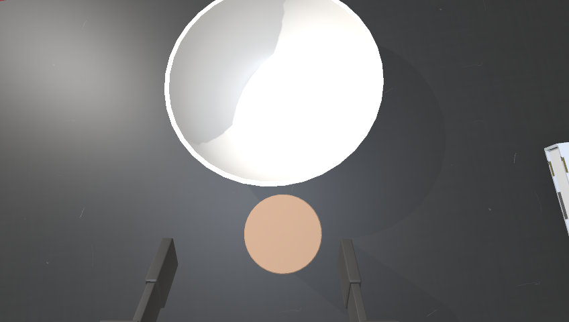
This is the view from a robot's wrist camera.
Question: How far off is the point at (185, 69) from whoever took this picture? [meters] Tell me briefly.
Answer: It's about 0.252 m away.

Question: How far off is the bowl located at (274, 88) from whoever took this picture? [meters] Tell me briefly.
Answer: It's about 0.274 m away.

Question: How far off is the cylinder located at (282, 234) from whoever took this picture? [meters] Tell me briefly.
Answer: It's about 0.178 m away.

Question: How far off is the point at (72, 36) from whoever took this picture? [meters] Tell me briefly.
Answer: It's about 0.300 m away.

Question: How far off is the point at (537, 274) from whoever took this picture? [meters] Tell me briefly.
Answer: It's about 0.237 m away.

